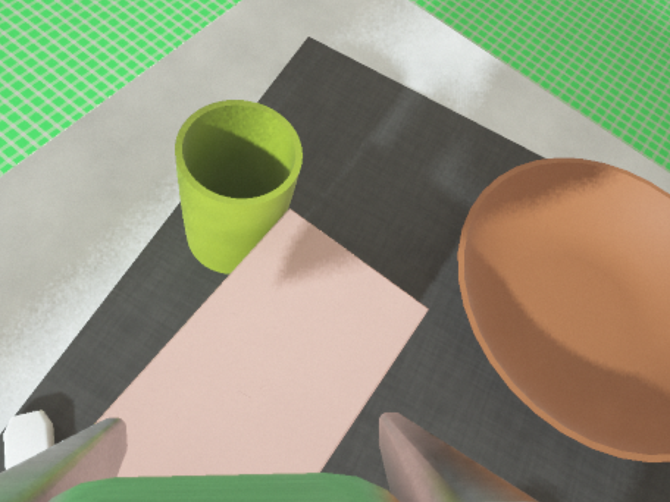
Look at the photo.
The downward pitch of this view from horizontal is 62 degrees.
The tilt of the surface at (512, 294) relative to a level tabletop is 0 degrees.
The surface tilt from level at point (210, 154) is 88 degrees.
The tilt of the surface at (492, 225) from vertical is 46 degrees.
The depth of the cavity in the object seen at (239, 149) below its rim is 72mm.
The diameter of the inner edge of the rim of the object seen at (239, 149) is 45mm.
